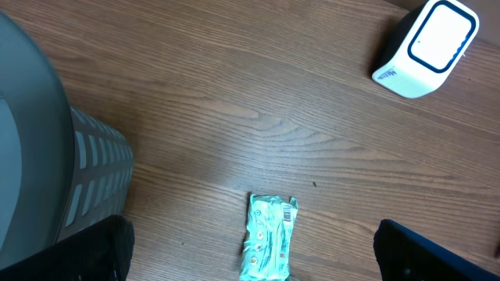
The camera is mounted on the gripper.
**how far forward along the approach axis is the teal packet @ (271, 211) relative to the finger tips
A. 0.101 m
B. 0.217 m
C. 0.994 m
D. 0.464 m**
B.

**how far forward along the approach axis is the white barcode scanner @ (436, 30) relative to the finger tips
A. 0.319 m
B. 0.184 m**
A.

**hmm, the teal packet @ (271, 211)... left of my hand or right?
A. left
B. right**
B.

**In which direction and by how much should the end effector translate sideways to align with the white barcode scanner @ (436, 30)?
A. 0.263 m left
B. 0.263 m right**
B.

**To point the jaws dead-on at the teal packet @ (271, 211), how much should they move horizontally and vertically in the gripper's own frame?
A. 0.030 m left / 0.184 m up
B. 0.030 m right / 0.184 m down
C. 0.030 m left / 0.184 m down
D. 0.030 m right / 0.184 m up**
B.

